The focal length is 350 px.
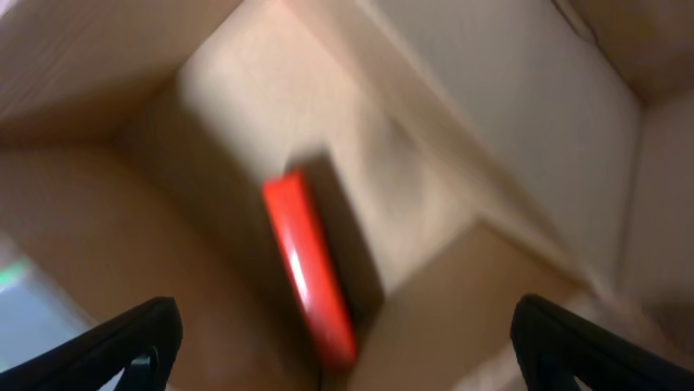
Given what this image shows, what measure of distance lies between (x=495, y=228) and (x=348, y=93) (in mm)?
111

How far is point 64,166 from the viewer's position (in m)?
0.161

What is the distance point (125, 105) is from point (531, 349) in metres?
0.210

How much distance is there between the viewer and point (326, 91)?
203 millimetres

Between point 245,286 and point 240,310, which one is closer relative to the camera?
point 240,310

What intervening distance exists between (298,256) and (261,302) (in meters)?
0.063

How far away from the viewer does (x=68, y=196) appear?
0.501 feet

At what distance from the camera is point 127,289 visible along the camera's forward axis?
146 millimetres

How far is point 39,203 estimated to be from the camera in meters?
0.137

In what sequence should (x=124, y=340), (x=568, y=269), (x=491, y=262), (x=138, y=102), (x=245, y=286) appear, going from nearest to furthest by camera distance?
(x=124, y=340) → (x=568, y=269) → (x=491, y=262) → (x=138, y=102) → (x=245, y=286)

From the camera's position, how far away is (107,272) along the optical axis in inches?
5.65

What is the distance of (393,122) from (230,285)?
137 mm

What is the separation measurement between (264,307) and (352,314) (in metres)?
0.057

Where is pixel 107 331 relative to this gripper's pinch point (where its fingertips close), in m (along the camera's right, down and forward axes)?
(-0.048, -0.007, -0.023)

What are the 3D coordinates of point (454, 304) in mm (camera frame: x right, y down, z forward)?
(52, 52, 164)

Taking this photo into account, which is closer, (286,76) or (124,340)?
(124,340)

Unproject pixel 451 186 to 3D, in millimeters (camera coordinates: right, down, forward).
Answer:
(65, -5, 211)

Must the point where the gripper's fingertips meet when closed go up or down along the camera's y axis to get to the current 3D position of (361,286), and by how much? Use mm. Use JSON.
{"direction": "down", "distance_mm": 24}

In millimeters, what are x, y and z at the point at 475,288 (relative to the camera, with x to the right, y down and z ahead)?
(61, 43, 162)

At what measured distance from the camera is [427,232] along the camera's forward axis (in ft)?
0.712

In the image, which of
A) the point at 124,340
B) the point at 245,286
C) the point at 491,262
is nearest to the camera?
the point at 124,340

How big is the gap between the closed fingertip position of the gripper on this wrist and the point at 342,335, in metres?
0.104

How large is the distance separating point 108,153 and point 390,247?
0.174 metres

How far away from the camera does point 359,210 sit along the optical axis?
0.215m

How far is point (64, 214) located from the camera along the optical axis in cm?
14.4

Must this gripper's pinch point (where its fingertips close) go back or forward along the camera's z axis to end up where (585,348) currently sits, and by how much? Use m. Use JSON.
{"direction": "back", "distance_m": 0.028}

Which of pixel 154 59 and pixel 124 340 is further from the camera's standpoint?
pixel 154 59
